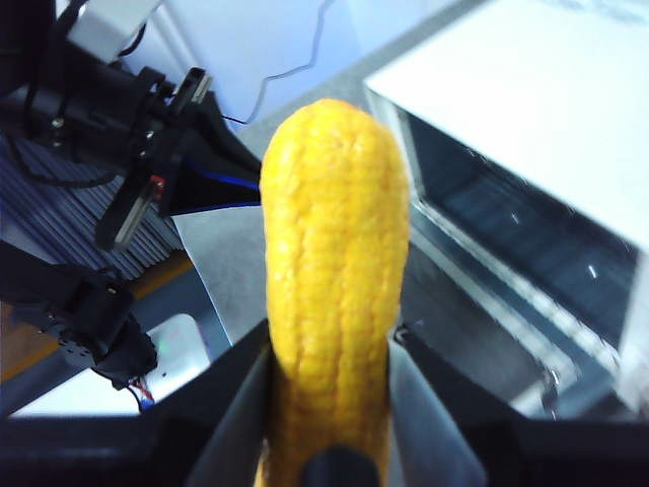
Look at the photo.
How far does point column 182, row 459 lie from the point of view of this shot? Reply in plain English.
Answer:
About 6.5 cm from the camera.
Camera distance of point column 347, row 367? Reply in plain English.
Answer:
That's 10.6 cm.
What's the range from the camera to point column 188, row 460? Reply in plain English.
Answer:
Around 6.7 cm.
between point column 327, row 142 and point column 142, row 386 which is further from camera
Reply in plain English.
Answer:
Point column 142, row 386 sits farther back.
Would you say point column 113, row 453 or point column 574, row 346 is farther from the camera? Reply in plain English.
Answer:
That would be point column 574, row 346.
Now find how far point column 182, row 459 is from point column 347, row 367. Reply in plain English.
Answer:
Close to 4.8 cm.
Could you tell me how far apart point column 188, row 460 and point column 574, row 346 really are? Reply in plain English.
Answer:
Straight line: 40.3 cm.
